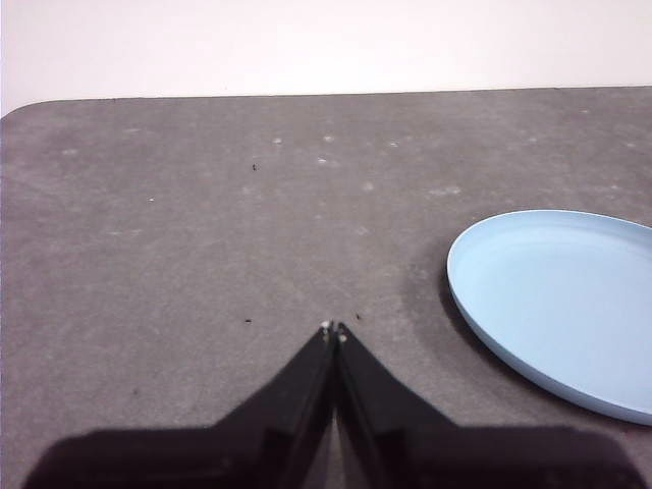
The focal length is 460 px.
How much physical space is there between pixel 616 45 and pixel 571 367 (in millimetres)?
728

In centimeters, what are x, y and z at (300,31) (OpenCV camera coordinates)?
(-5.1, -32.3, 69.9)

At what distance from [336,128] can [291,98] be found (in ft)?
0.491

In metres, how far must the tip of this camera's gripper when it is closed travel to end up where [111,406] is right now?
0.174

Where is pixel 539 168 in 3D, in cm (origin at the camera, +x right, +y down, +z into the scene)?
(23.0, -8.6, 52.0)

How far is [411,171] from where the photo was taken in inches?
20.06

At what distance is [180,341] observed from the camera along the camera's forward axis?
0.287 metres

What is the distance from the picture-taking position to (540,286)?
0.331 metres

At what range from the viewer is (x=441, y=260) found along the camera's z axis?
1.209 feet

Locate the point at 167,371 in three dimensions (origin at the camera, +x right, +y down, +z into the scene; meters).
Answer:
(-0.096, 0.073, 0.267)

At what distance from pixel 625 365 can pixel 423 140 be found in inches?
14.99

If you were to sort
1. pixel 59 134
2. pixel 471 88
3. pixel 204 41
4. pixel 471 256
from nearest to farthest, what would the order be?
1. pixel 471 256
2. pixel 59 134
3. pixel 204 41
4. pixel 471 88

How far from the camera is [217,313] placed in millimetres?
310

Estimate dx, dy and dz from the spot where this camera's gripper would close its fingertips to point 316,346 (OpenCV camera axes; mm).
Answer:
(-4, -2, -20)

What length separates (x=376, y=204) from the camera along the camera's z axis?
1.457 ft

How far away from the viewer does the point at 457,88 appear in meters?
0.778

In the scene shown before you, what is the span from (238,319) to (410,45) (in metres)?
0.589

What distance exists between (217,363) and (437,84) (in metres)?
0.647

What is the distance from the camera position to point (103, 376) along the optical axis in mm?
264

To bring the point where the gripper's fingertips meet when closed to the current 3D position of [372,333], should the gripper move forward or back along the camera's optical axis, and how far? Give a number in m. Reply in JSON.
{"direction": "forward", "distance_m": 0.164}

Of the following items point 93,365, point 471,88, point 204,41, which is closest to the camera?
point 93,365

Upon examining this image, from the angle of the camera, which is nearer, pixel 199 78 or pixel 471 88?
pixel 199 78

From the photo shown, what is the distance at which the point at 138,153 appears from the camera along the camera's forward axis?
1.764 feet

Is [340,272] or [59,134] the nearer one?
[340,272]

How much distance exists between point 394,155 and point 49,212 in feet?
1.179

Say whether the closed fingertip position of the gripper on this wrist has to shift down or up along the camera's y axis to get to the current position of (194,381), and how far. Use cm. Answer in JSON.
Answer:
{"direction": "down", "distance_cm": 5.0}

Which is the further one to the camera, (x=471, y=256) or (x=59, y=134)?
(x=59, y=134)
